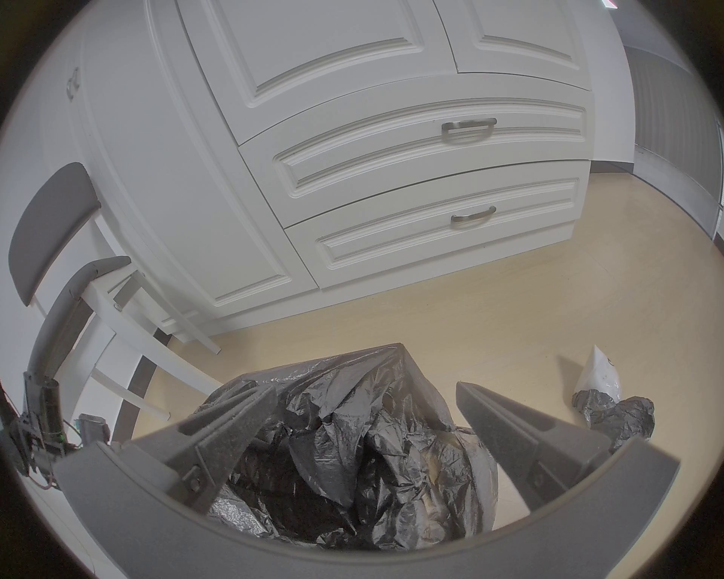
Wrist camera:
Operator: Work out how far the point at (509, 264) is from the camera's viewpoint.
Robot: The depth is 0.46 m.
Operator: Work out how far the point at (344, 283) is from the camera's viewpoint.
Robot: The depth is 0.51 m.
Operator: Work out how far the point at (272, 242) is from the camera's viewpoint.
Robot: The depth is 0.40 m.
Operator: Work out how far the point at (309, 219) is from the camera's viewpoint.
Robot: The depth is 0.37 m.
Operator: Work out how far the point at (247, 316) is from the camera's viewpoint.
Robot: The depth is 0.58 m.
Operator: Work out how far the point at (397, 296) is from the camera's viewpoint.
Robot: The depth is 0.51 m.
